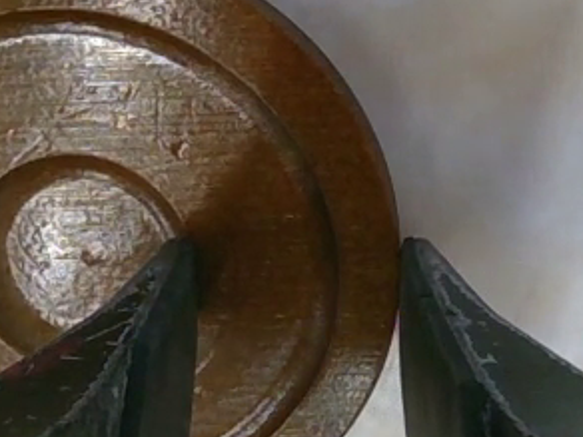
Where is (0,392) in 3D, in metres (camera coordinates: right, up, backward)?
(-0.028, -0.017, -0.086)

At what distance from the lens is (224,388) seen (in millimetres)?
156

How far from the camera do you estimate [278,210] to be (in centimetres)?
14.5

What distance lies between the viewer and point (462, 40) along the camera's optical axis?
5.47 inches

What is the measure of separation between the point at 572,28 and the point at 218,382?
0.09 metres

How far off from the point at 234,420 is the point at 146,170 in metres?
0.05

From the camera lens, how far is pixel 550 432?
2.87 inches

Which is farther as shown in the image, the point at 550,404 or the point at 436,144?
the point at 436,144

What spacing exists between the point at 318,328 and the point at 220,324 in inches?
0.67

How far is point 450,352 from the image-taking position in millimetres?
97

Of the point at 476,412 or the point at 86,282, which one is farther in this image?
the point at 86,282

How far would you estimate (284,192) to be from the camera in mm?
144

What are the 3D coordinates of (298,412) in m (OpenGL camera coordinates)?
(0.001, -0.034, -0.156)

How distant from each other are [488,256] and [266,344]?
0.136 ft

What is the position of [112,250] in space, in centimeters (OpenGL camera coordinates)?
(-3.1, -0.5, -15.2)

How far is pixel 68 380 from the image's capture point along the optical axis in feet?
0.29

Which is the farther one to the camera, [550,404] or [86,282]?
[86,282]

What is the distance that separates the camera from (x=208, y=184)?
145 millimetres

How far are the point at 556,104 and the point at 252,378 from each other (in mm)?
70

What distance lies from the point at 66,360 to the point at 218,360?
62 millimetres

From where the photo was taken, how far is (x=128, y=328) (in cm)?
10.3
